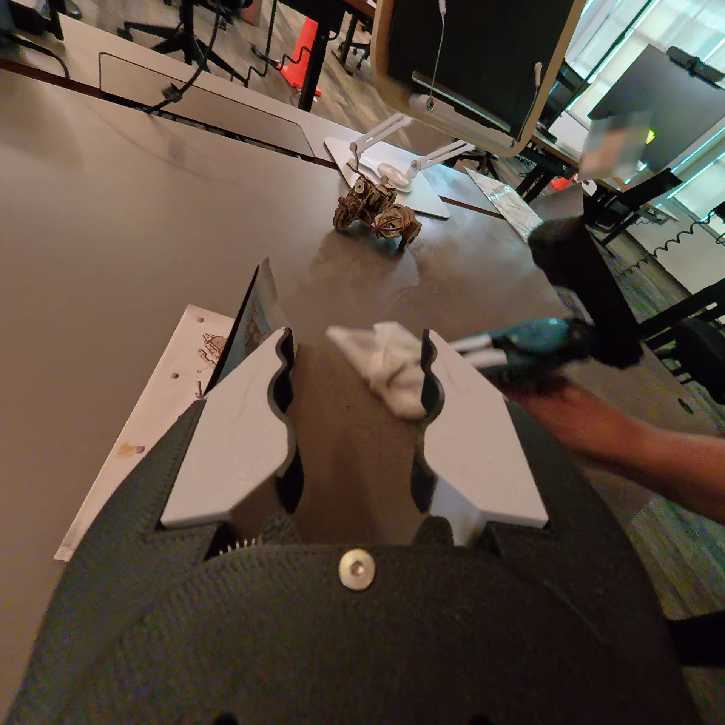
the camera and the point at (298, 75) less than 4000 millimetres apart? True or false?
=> true
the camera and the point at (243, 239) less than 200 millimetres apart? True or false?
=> false
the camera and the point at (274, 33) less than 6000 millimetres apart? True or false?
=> true
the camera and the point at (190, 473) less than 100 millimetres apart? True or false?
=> true
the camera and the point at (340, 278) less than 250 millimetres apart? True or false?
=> false
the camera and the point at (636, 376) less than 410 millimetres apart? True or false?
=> false
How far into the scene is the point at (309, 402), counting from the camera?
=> 241 millimetres
